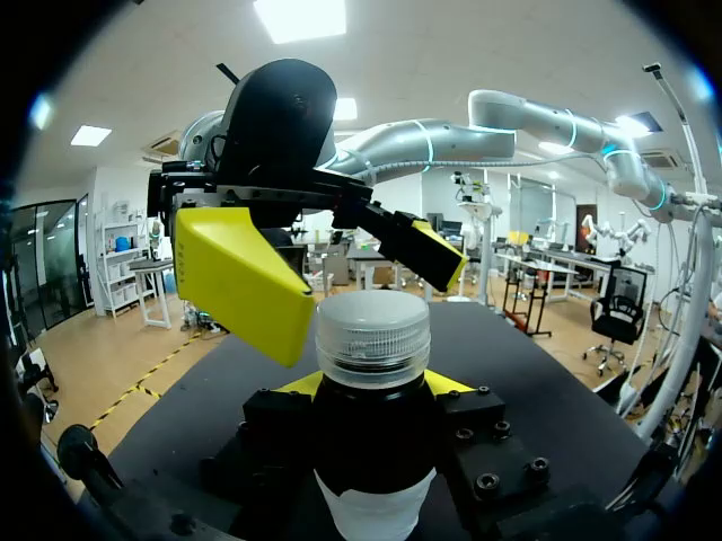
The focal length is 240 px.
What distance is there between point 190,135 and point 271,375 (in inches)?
15.90

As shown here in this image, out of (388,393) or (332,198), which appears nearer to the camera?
(388,393)

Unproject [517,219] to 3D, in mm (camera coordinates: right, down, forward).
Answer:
(3322, -1319, 4493)

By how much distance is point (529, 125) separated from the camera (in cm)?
35.5

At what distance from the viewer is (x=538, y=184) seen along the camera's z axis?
425.9 centimetres

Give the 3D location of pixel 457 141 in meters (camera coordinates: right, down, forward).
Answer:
(0.167, -0.257, 0.374)

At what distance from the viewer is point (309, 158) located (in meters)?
0.137

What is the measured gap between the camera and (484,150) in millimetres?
389

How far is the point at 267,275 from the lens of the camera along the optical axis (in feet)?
0.201

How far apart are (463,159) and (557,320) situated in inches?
126.23

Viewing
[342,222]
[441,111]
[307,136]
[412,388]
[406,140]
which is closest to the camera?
[412,388]

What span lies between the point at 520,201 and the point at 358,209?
225.40 inches

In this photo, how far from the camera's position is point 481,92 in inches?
13.68

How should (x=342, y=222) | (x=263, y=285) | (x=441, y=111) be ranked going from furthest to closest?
1. (x=441, y=111)
2. (x=342, y=222)
3. (x=263, y=285)

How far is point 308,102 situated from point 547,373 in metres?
0.473

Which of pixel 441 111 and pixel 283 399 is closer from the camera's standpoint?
pixel 283 399

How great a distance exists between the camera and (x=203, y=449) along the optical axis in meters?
0.167

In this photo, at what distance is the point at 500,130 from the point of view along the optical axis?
37.3cm

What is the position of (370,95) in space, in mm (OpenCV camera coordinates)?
(25, -2300, 2359)

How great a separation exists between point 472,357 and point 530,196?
18.754 ft

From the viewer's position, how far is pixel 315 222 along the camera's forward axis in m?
4.141

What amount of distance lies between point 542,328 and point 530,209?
11.408 feet

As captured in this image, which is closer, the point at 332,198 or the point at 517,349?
the point at 332,198
